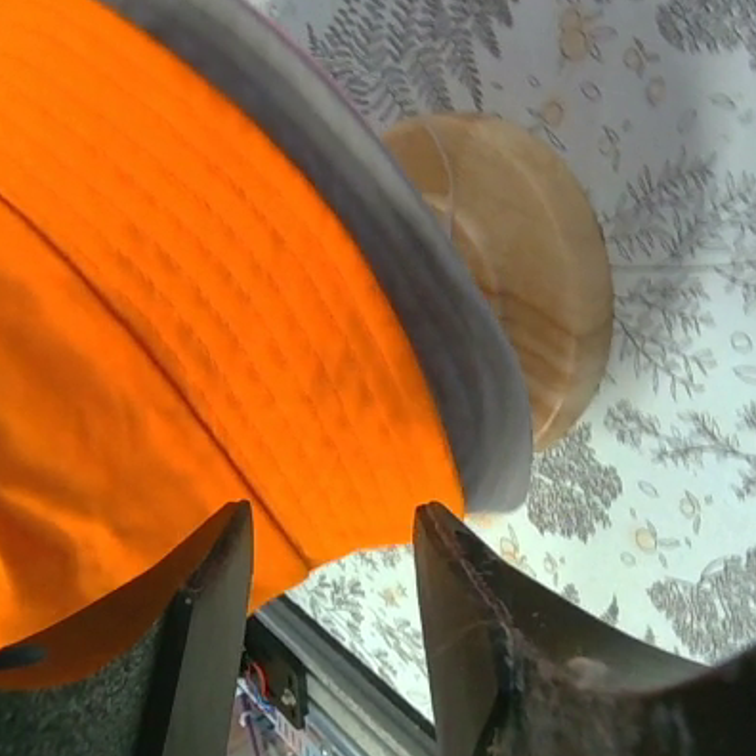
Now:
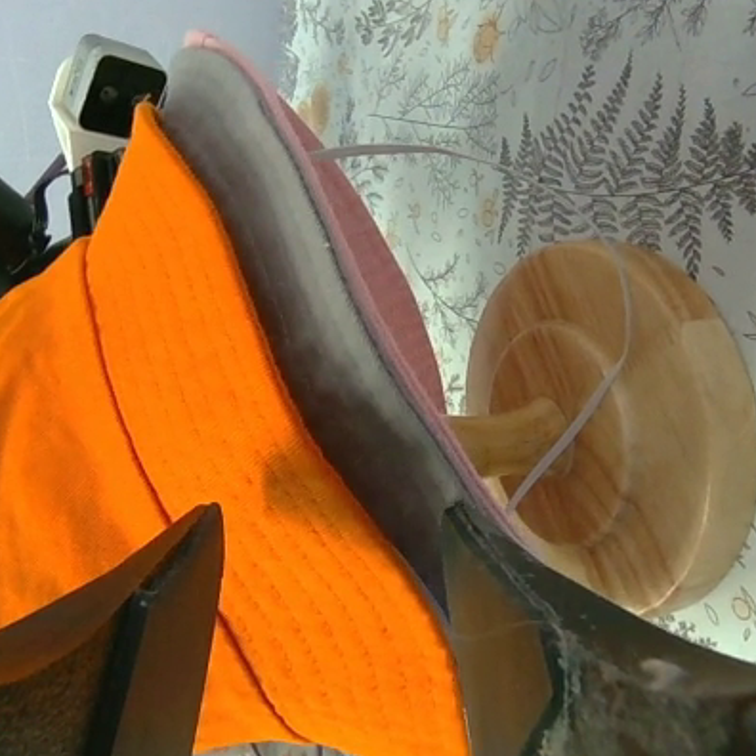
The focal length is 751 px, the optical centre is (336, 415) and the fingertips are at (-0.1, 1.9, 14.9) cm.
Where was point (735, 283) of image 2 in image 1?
[512, 90]
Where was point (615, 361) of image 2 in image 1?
[447, 194]
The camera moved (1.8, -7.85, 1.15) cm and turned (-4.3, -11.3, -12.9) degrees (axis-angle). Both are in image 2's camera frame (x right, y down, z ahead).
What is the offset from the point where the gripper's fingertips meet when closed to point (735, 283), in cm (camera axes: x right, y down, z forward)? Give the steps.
Same point in image 1: (512, 90)
Lens distortion: small
Corrected for the turn = (512, 90) rotated by (4.3, 11.3, 12.9) degrees = (773, 63)
Disparity in y = 63 - 283 = -220 px
Pixels from centre = 63 - 415 = -352 px
Depth = (focal length × move down - pixels from centre × move ahead) / disparity = (751 × (-7.85) - (-352) × 1.15) / (-220) = (-5895.35 - (-404.8)) / (-220) = -5490.55 / (-220) = 25.0 cm
Right of the camera ≈ 13.4 cm
Down from the camera ≈ -4.5 cm
Offset = (right, down, depth) - fingertips = (13.4, -4.5, 25.0) - (-0.1, 1.9, 14.9) = (13.5, -6.4, 10.1) cm
If I closed now, would that point be between the fingertips? no
